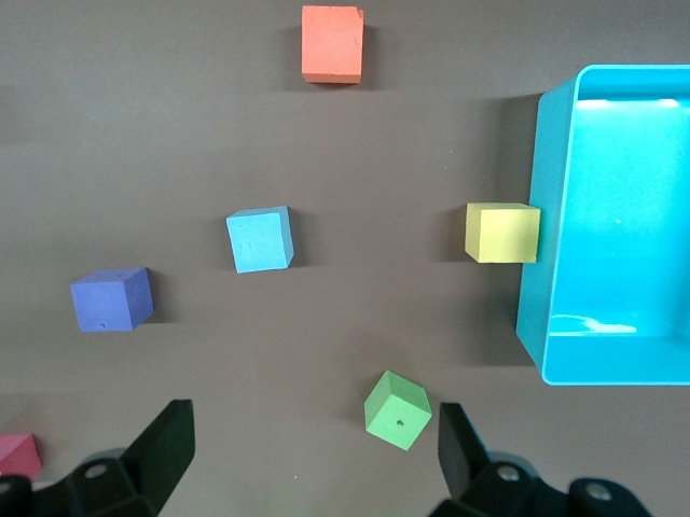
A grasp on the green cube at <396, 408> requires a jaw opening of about eight centimetres.
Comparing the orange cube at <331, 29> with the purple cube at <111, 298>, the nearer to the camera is the orange cube.
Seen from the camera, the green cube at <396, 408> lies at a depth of fifty-one centimetres.
